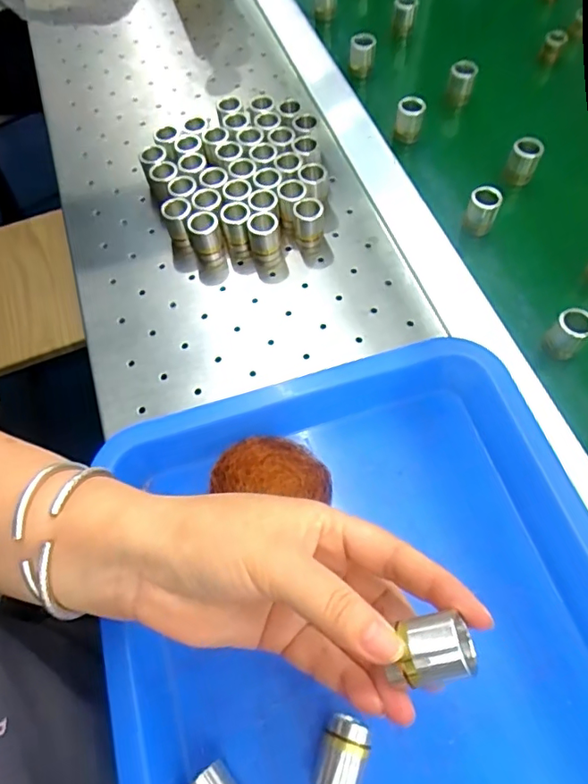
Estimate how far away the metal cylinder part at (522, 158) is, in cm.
43.0
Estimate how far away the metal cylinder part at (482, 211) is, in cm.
41.0
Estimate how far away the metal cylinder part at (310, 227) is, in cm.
40.7
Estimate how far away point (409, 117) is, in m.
0.45
